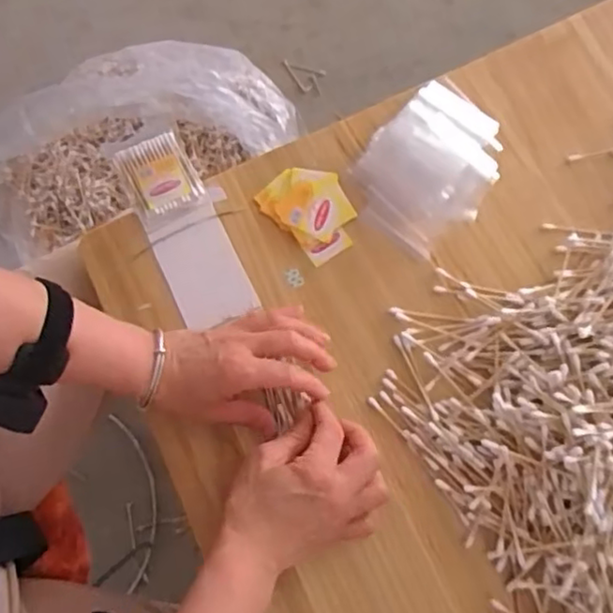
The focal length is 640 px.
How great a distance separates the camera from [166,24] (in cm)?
111.6

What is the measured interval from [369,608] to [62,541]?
254 mm

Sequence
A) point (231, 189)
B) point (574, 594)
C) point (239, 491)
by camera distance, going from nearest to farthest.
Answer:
point (239, 491), point (574, 594), point (231, 189)

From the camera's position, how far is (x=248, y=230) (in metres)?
0.532

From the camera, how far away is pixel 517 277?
1.760 feet

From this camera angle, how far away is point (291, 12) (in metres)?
1.137

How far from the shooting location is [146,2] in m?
1.165

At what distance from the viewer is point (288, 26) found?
1.134 metres

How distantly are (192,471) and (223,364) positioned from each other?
0.298 ft

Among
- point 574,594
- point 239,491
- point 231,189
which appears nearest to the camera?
point 239,491

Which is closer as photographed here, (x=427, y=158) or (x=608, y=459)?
(x=608, y=459)

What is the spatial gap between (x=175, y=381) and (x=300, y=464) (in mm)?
102

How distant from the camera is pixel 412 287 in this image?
52.8 cm

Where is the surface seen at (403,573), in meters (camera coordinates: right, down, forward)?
(0.066, 0.187, 0.491)

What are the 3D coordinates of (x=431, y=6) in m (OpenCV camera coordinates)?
(0.231, -0.557, 1.156)

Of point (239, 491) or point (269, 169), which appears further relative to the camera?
point (269, 169)

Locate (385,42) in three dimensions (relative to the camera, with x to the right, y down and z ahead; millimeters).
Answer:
(145, -485, 1144)

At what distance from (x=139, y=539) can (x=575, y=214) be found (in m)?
0.684

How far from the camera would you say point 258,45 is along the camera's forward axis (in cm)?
113.0

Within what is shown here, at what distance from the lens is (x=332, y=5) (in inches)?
44.77

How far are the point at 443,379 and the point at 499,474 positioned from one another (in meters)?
0.074

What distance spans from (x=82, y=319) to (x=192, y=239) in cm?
13.6
